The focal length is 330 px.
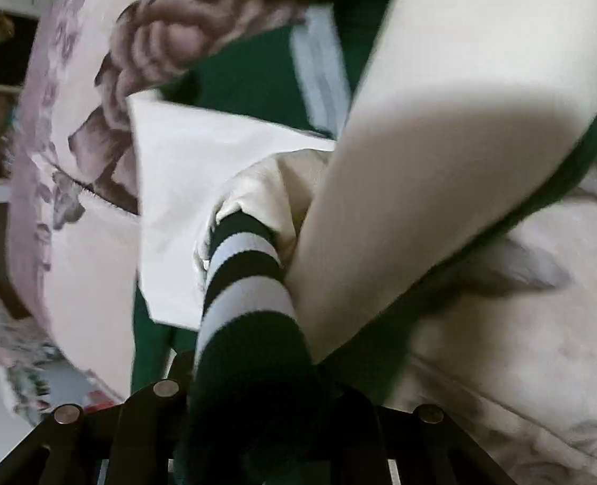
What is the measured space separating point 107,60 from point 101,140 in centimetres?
15.8

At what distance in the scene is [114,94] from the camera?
440 mm

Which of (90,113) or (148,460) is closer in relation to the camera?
(148,460)

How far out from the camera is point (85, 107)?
486 millimetres

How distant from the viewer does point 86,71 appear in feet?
1.587

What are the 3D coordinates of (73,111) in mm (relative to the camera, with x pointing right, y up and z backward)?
(-446, 272, -510)

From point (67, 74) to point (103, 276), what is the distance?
476 millimetres

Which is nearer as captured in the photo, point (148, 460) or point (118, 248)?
point (148, 460)

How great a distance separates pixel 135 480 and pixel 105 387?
652mm

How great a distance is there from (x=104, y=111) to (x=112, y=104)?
1.08 inches

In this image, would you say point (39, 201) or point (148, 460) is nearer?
point (148, 460)

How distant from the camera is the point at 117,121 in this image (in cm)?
43.8

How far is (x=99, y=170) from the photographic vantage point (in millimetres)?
468

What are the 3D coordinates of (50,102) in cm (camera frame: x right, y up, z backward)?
(-58.3, 34.7, -56.8)

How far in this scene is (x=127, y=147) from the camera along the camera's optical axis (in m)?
0.429

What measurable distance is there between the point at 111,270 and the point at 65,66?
1.690ft

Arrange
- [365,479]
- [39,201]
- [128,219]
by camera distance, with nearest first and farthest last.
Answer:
[365,479] → [128,219] → [39,201]

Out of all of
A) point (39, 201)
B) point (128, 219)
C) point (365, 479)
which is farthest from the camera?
point (39, 201)

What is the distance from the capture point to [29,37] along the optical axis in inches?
34.32

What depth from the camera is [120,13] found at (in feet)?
1.407

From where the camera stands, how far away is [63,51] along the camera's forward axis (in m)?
0.534

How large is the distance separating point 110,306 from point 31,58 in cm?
88.1

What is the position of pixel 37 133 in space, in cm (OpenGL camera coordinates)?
(-65.5, 28.6, -60.6)
